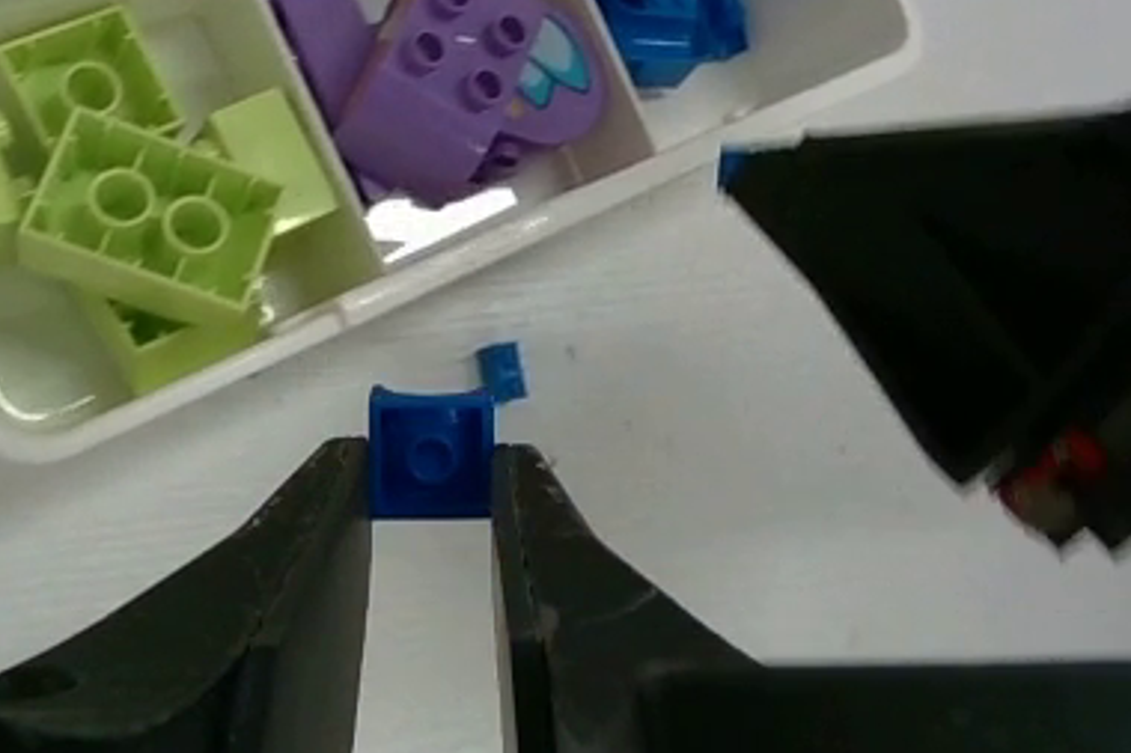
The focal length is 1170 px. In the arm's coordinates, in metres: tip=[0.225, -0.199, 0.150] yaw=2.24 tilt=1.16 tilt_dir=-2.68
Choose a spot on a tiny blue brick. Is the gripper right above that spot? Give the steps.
Tiny blue brick: pixel (433, 441)
Going straight down, the gripper lands at: (449, 467)
Offset right in the image ≈ -0.003 m
Offset up in the image ≈ 0.002 m
Image right, in the arm's axes = (cos(yaw), sin(yaw)) = (cos(2.24), sin(2.24)) = (-0.620, 0.784)
Image up, in the arm's axes = (-sin(yaw), cos(yaw)) = (-0.784, -0.620)
Move = offset right * image right + offset up * image up = -0.003 * (-0.620, 0.784) + 0.002 * (-0.784, -0.620) = (0.000, -0.004) m
Target = tip + move = (0.225, -0.199) + (0.000, -0.004) = (0.225, -0.203) m
Length of the move = sqrt(0.000^2 + (-0.004)^2) = 0.004 m
Lined up (within 0.02 m)? 0.004 < 0.02, so yes
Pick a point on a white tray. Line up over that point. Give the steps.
White tray: pixel (28, 382)
Going straight down, the gripper lands at: (449, 467)
Offset right in the image ≈ -0.042 m
Offset up in the image ≈ 0.033 m
Image right, in the arm's axes = (cos(yaw), sin(yaw)) = (cos(2.24), sin(2.24)) = (-0.620, 0.784)
Image up, in the arm's axes = (-sin(yaw), cos(yaw)) = (-0.784, -0.620)
Move = offset right * image right + offset up * image up = -0.042 * (-0.620, 0.784) + 0.033 * (-0.784, -0.620) = (0.000, -0.053) m
Target = tip + move = (0.225, -0.199) + (0.000, -0.053) = (0.225, -0.252) m
Length of the move = sqrt(0.000^2 + (-0.053)^2) = 0.053 m
Lined up before the move (within 0.02 m)? 0.053 >= 0.02, so no
